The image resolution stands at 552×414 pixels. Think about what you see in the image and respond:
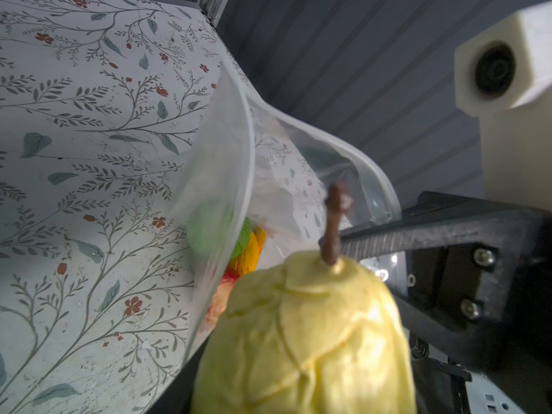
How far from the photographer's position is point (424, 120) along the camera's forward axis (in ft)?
1.404

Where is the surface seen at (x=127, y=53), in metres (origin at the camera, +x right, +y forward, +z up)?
(-0.219, 0.365, 0.213)

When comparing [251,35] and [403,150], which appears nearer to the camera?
[403,150]

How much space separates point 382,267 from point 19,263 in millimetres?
292

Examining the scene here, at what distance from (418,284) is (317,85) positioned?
0.494 meters

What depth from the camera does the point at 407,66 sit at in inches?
16.03

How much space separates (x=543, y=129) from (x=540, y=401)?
9.6 cm

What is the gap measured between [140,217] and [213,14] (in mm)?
527

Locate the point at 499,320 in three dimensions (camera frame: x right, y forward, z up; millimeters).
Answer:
(90, 86, -43)

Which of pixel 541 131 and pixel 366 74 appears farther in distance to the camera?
pixel 366 74

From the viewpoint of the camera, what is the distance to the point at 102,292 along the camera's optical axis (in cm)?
24.0

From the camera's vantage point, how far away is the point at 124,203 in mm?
282

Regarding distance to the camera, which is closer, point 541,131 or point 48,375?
point 541,131

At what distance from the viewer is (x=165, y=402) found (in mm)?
70

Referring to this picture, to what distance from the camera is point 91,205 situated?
0.264m

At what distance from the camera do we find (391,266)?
100 mm

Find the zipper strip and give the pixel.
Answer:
(365, 161)

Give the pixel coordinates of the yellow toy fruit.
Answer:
(304,341)

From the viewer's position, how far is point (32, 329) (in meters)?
0.207
